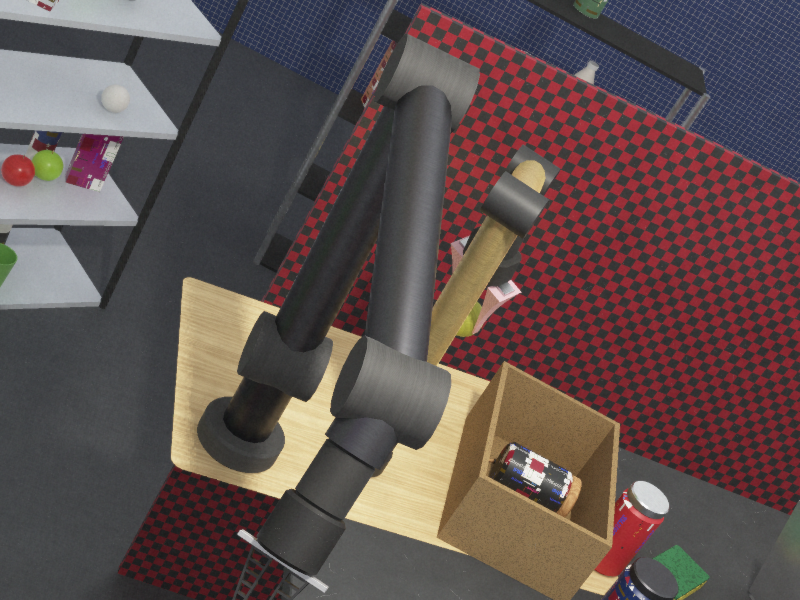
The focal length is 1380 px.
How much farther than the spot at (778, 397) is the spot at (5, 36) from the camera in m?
1.75 metres

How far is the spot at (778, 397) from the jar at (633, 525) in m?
0.82 metres

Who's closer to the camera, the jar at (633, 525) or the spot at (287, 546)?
the spot at (287, 546)

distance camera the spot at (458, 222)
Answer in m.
2.39 metres

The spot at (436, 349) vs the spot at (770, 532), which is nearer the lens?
the spot at (436, 349)

